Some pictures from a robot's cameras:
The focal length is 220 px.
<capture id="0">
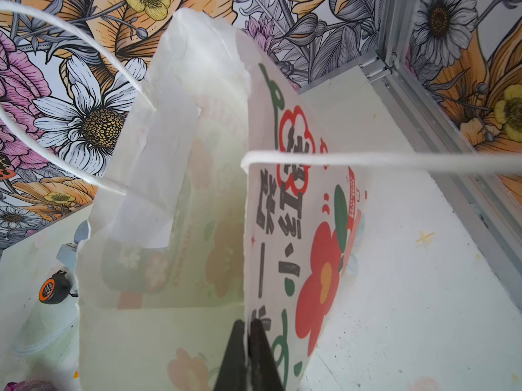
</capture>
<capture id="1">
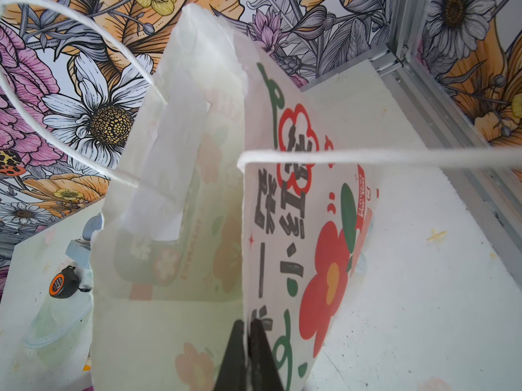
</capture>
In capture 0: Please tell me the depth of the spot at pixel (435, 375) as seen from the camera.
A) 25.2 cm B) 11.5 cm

A

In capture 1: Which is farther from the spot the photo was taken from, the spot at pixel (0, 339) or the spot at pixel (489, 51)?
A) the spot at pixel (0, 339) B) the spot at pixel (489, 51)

A

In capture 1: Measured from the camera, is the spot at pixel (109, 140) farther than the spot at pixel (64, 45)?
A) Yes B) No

A

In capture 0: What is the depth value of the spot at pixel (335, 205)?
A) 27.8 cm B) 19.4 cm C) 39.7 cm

B

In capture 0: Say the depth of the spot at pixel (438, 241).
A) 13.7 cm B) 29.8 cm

B

